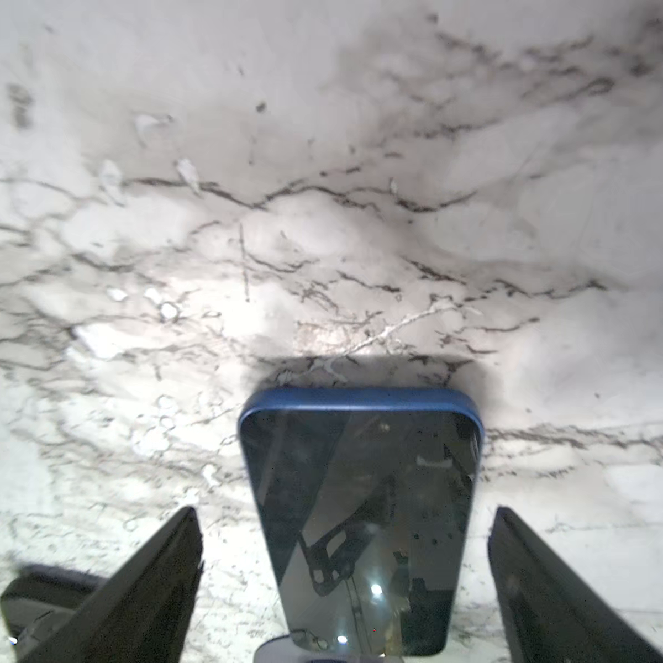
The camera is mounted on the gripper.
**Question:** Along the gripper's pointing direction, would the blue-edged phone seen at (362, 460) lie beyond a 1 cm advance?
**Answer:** Yes

